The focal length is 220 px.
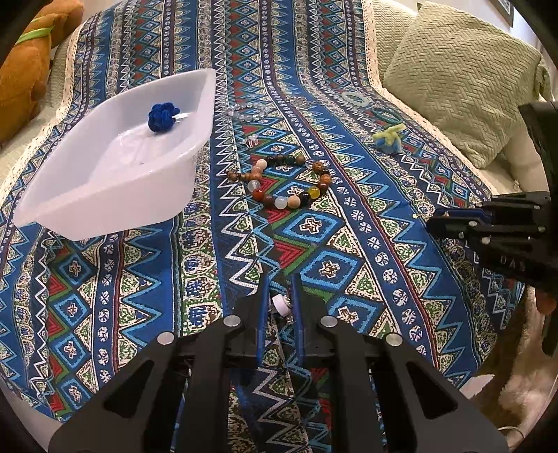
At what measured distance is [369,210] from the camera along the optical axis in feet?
0.56

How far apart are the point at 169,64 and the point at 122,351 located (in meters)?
0.48

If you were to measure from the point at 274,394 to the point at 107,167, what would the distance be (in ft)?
1.00

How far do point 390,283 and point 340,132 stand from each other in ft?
0.67

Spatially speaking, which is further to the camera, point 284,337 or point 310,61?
point 310,61

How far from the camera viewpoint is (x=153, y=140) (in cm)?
24.2

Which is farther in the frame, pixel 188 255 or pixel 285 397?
pixel 188 255

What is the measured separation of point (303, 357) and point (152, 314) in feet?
0.34

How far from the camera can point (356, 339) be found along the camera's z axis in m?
0.07

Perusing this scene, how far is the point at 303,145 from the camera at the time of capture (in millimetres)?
230

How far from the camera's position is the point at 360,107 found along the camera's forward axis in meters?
0.32

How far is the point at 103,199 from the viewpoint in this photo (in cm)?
9.2

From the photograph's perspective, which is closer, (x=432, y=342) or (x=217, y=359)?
(x=217, y=359)

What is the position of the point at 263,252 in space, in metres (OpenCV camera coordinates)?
(-0.010, 0.017, 0.144)

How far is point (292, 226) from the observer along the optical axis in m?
0.16

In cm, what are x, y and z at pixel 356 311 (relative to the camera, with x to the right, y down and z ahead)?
(4.9, 5.2, 11.9)

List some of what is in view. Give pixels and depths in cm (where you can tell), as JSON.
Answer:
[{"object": "multicolour bead bracelet", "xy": [296, 181]}, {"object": "clear bead bracelet", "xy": [248, 112]}, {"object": "green cushion", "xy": [464, 77]}, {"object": "white plastic bin", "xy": [115, 181], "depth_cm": 8.9}, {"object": "orange plush", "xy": [24, 66]}]

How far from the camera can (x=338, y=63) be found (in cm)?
38.0
